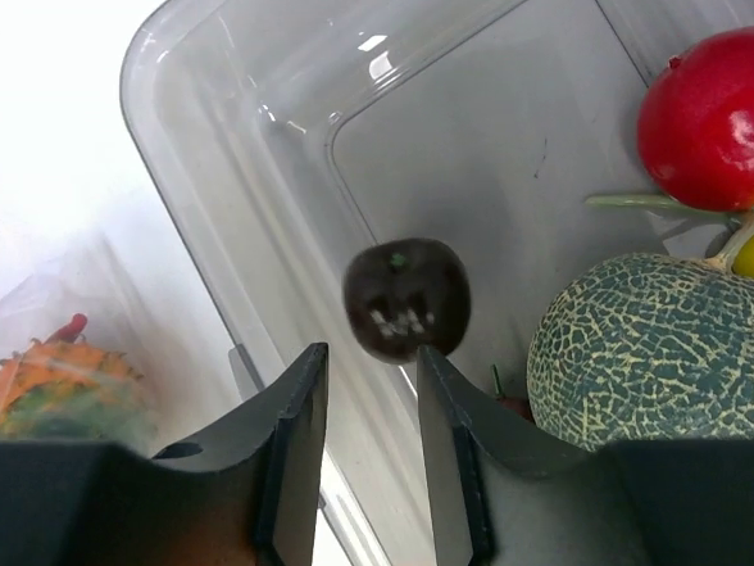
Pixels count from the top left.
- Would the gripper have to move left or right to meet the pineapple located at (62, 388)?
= left
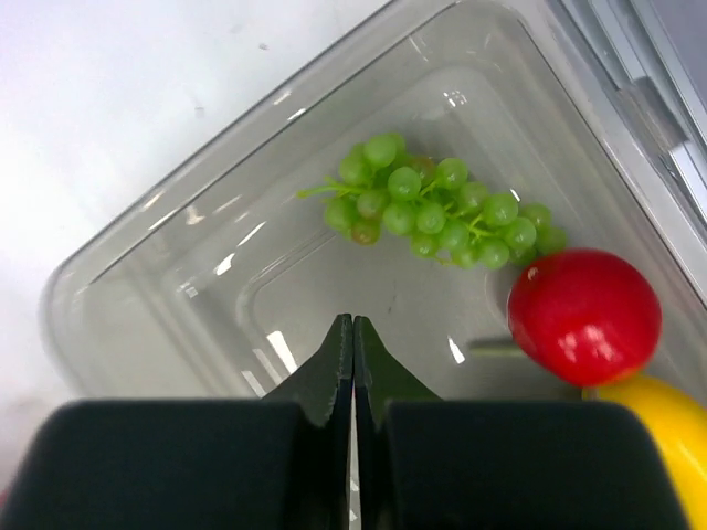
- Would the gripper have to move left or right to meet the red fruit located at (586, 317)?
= right
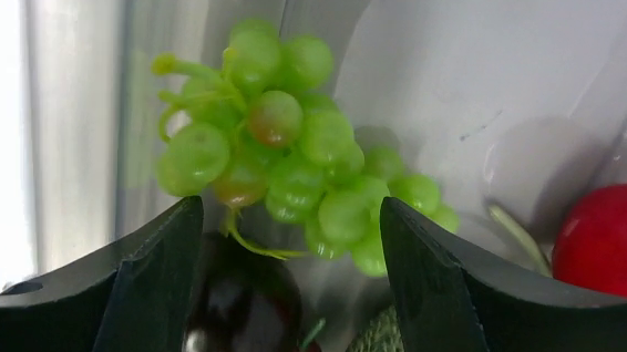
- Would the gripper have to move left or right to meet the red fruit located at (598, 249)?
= right
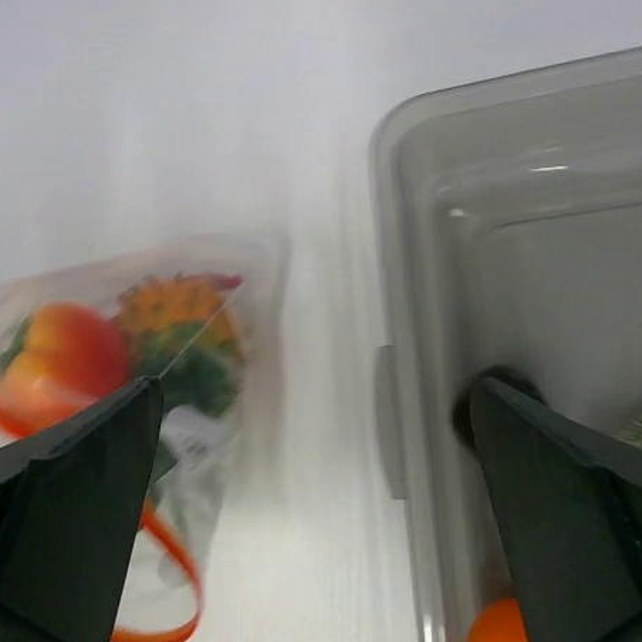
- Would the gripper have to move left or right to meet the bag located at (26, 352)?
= left
